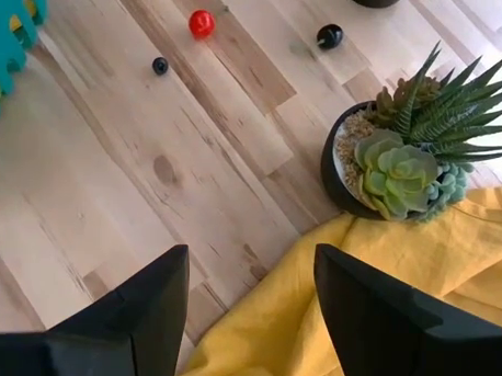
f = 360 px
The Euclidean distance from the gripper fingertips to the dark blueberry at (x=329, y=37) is 32 cm.
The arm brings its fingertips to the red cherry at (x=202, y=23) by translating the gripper 3 cm to the left, 9 cm up and 28 cm forward.
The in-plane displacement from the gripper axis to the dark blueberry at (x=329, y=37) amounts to 10 cm to the right and 8 cm up.
